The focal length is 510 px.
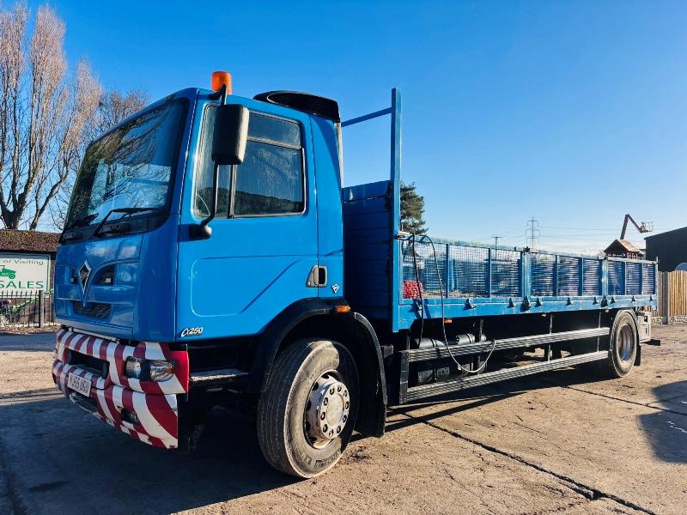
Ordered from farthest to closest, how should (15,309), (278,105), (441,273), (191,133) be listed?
(15,309)
(441,273)
(278,105)
(191,133)

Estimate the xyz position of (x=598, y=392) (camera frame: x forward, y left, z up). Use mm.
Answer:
(7137, -3592, -1902)

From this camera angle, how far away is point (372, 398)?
4266 millimetres

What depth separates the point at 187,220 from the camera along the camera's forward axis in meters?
3.24

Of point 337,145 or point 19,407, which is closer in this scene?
point 337,145

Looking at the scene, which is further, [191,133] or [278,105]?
[278,105]

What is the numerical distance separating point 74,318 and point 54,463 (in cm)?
123

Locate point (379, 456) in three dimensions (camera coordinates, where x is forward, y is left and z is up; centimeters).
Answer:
(444, -31, -174)

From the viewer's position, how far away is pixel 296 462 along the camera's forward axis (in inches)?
145

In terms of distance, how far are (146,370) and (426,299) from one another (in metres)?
2.61

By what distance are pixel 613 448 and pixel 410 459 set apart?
1975 mm

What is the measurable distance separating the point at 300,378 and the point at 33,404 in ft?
13.6

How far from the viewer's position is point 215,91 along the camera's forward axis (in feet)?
11.7

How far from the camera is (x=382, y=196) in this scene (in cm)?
454

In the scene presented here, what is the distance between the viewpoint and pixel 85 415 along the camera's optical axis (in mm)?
5520

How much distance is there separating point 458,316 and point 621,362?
14.9ft

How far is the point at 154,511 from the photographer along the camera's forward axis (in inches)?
129

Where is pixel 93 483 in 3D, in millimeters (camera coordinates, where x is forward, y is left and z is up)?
(3713, 1831, -1655)

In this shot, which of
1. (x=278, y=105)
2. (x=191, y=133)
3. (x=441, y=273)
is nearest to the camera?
(x=191, y=133)

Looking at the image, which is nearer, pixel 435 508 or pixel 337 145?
pixel 435 508

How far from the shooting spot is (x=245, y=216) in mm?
3580

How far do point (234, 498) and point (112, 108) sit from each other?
84.6 ft

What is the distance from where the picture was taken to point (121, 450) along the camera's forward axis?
4.45 meters
